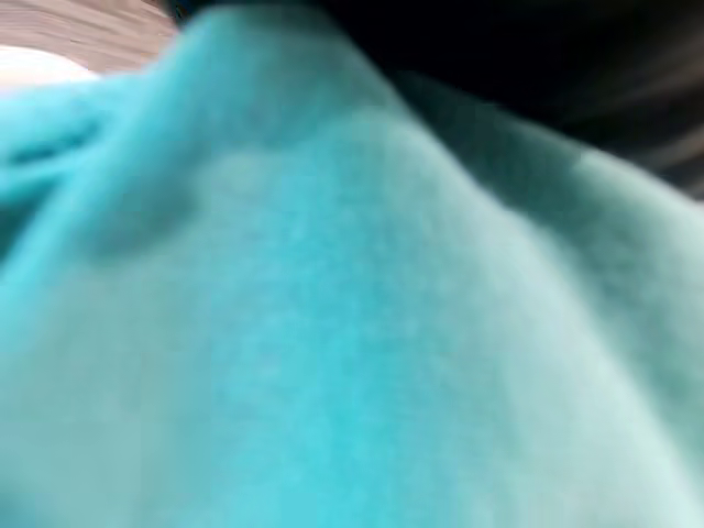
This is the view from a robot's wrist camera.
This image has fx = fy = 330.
From where the picture was taken, the teal cloth near 330,329 is about 4.7 cm away.
Measured from the camera, the spot at 40,231 is 4.9 cm away.
Measured from the camera, the spot at 121,190 is 5.0 cm away.
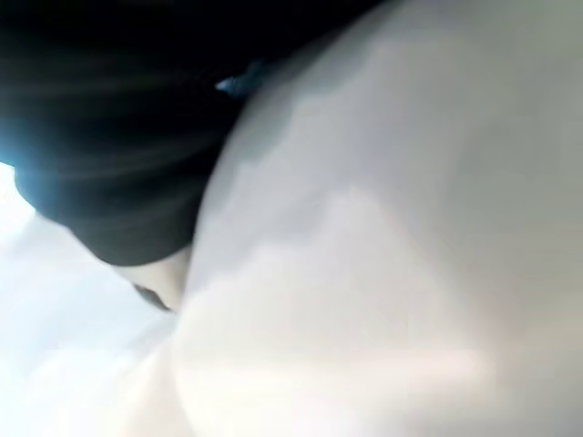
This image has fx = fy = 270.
From where the picture was taken, the spot at 260,151 is about 8.2 cm away.
Measured from the camera, the spot at 269,299 is 7.8 cm away.
Measured from the camera, the white sheet near 383,274 is 6.8 cm away.
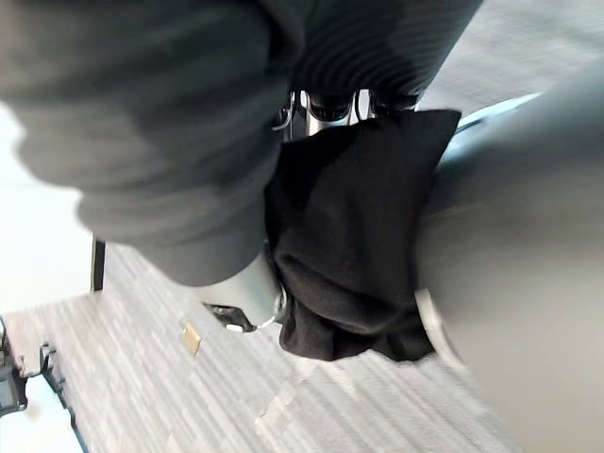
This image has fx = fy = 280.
From where the picture was taken, the spot at 536,360 is about 6.4 cm away.
Measured from the camera, the spot at 185,429 is 137.1 cm away.
Measured from the camera, the spot at 536,252 is 6.3 cm away.
